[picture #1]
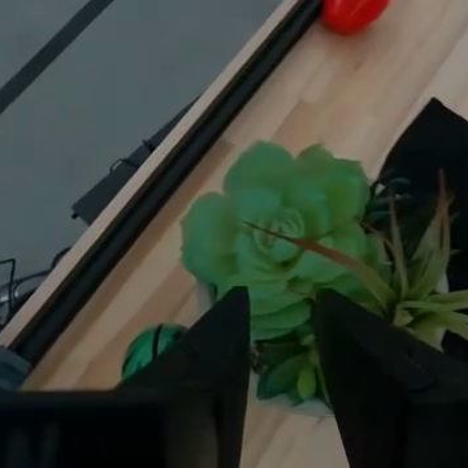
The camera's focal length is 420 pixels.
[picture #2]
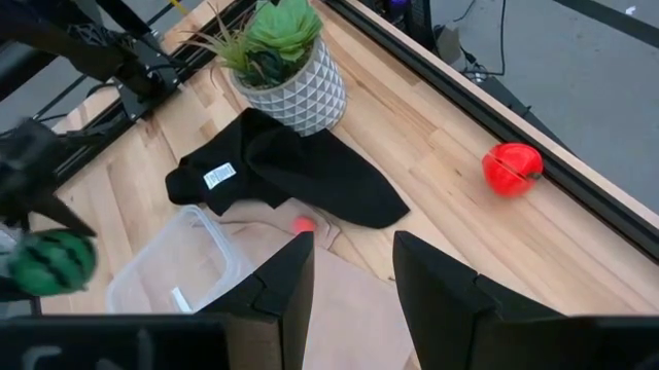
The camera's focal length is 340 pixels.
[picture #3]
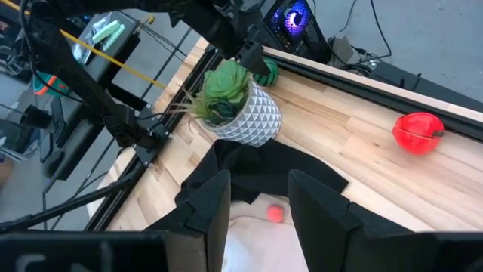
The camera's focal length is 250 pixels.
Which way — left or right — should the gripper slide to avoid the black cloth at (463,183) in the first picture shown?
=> left
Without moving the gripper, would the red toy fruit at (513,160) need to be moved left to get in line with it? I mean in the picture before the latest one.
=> yep
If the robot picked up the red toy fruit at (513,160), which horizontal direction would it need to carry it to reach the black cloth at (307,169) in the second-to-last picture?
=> left
